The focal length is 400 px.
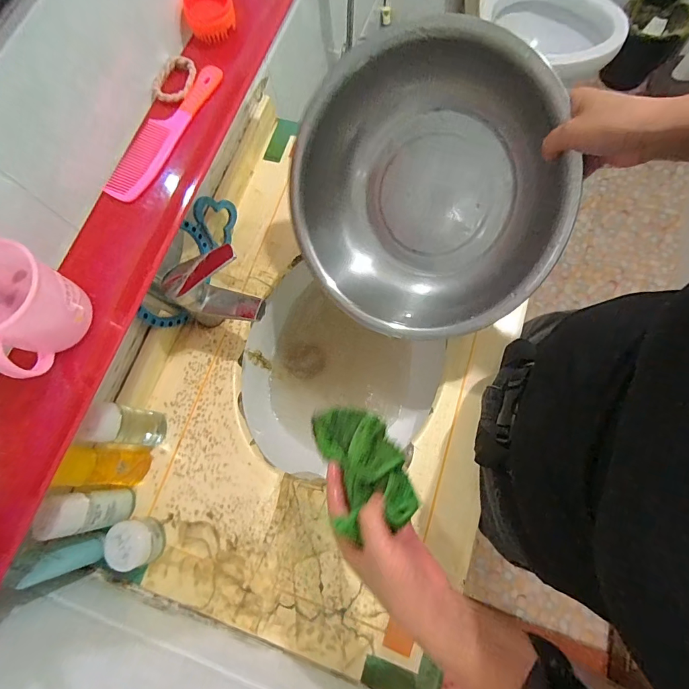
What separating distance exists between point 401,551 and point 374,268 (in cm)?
38.2

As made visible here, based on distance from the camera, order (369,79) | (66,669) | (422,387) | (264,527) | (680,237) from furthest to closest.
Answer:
(680,237), (422,387), (264,527), (369,79), (66,669)

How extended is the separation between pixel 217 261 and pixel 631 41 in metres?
1.688

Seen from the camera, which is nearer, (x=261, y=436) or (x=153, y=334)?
(x=153, y=334)

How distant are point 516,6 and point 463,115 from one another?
1.159 meters

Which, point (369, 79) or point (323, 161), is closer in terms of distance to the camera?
point (369, 79)

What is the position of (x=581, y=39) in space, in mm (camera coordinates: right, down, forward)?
(778, -1001, 1301)

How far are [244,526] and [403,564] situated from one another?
1.015ft

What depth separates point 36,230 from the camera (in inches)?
15.28

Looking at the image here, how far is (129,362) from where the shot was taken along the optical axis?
0.570m

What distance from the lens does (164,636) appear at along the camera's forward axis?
18.17 inches

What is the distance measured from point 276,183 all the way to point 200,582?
0.641m

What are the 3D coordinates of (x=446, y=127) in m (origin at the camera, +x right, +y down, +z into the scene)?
(0.133, -0.283, 0.516)

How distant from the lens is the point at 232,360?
624 mm

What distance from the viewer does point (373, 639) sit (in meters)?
0.506

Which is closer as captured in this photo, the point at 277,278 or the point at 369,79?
the point at 369,79

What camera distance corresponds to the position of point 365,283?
0.581m

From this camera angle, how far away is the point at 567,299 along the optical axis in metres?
1.418

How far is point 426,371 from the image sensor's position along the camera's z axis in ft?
2.237

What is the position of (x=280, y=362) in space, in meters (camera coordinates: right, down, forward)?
(-0.122, 0.034, 0.761)

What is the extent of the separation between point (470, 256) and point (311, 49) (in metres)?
0.617

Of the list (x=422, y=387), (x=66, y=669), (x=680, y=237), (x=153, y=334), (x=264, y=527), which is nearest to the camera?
(x=66, y=669)

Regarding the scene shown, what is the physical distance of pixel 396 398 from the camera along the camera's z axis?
0.698 metres
